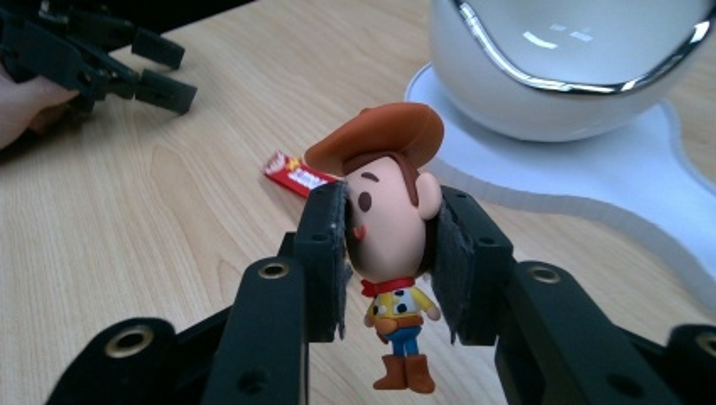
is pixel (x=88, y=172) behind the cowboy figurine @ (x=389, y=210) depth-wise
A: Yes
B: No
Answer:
A
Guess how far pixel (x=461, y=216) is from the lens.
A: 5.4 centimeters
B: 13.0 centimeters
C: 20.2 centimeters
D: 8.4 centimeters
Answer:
D
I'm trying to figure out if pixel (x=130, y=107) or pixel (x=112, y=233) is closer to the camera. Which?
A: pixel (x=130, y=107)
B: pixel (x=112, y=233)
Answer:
B
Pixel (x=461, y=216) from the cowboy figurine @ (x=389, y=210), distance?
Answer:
1.8 centimeters
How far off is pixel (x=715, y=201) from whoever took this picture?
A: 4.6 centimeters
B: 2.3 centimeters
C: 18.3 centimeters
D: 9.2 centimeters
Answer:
C
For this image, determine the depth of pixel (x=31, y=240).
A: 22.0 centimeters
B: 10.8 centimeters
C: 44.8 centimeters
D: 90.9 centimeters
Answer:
A
